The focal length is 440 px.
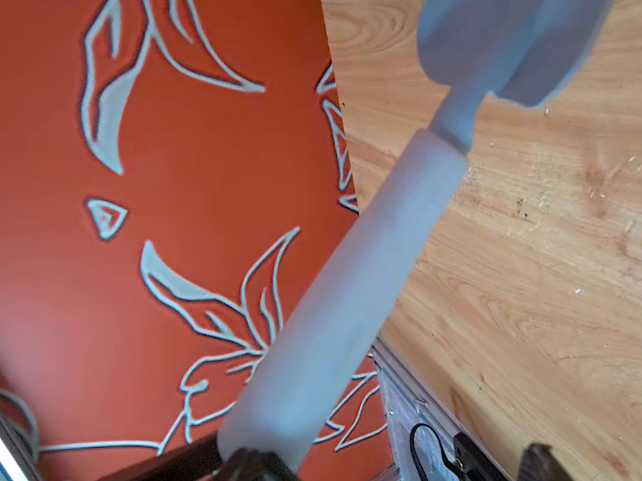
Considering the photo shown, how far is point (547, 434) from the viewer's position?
314 mm

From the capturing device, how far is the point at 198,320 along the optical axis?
22.01 inches

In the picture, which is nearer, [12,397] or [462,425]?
[462,425]

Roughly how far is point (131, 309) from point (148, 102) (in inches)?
8.30

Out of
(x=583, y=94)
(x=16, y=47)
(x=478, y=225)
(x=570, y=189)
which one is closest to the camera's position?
(x=583, y=94)

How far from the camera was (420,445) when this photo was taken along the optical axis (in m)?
0.580

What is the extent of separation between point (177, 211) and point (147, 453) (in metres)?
0.286

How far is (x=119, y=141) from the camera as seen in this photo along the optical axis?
474 millimetres

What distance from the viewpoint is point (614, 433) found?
249mm

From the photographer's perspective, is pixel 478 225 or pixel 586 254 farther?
pixel 478 225

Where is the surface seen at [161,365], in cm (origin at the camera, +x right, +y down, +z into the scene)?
(-18.0, 13.6, 56.0)

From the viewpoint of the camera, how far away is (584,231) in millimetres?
222

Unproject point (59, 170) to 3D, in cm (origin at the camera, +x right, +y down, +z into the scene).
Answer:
(-24.4, -6.4, 46.5)

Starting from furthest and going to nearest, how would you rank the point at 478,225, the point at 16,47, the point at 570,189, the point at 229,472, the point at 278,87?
1. the point at 278,87
2. the point at 16,47
3. the point at 478,225
4. the point at 570,189
5. the point at 229,472

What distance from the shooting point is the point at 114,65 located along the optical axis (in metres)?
0.453

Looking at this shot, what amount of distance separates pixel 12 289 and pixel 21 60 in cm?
20.2

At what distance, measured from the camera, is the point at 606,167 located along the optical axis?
0.645 feet

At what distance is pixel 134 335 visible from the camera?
1.766 feet

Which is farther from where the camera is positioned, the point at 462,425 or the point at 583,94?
the point at 462,425

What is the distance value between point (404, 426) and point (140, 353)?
360 millimetres

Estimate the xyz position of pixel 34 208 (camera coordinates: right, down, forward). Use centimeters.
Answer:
(-26.6, -2.9, 46.8)

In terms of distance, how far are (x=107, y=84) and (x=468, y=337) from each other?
408mm

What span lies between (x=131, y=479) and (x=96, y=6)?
0.419 metres
